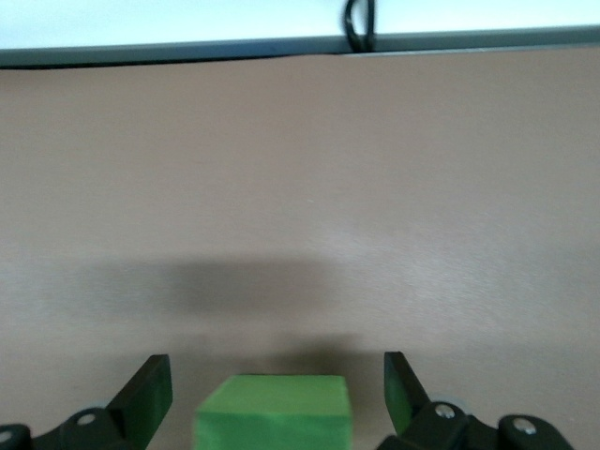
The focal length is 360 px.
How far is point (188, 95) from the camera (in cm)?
23.0
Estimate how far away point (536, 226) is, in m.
0.203
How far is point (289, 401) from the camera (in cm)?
15.0
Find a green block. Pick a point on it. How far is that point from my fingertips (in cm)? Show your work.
Where the fingertips would meet: pixel (278, 358), depth ≈ 16.4 cm
Green block: pixel (255, 412), depth ≈ 13.6 cm
Forward = object depth - fingertip depth = 13.6 - 16.4 = -2.8 cm
Right of the fingertips ≈ -0.7 cm
Down from the fingertips ≈ 1.0 cm
Total distance = √(forward² + right² + down²) = √((-2.8)² + (-0.7)² + 1.0²) = 3.1 cm
